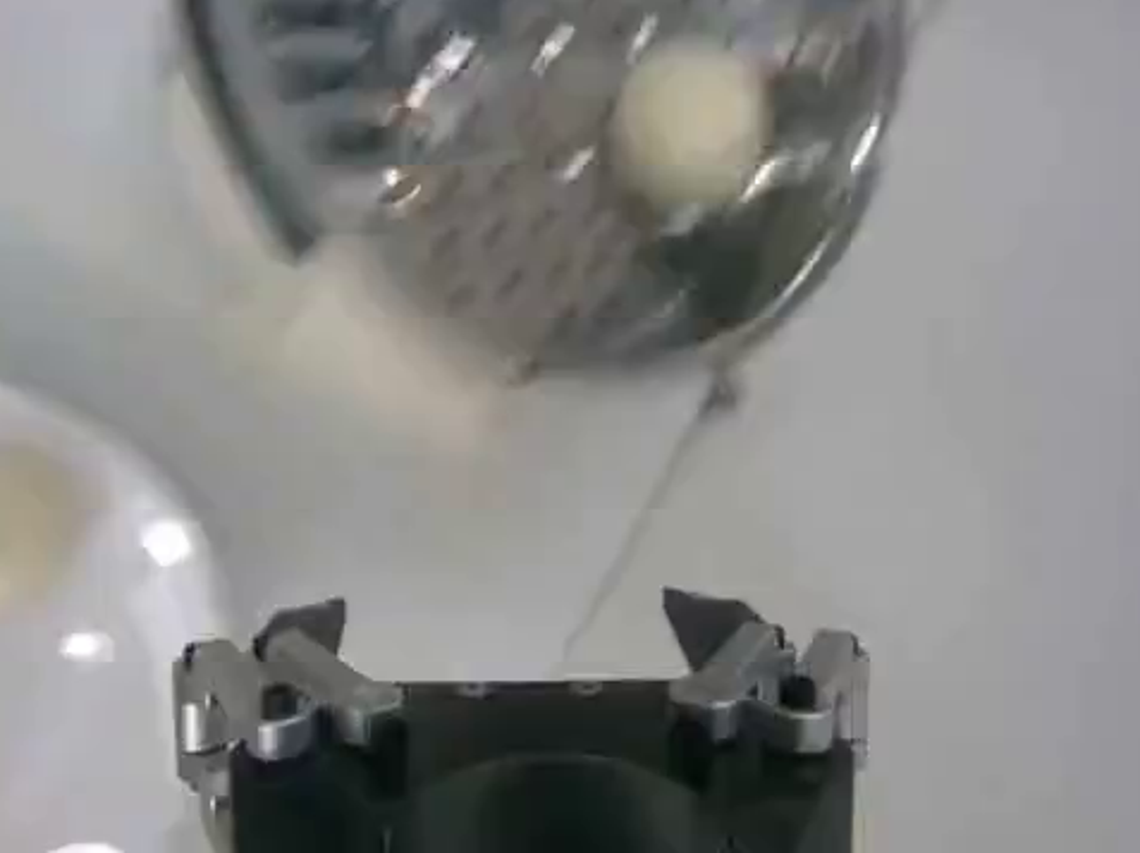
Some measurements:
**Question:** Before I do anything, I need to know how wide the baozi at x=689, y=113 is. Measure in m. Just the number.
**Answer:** 0.065

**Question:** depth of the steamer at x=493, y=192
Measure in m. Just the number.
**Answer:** 0.333

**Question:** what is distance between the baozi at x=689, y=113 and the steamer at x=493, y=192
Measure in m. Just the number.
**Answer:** 0.091

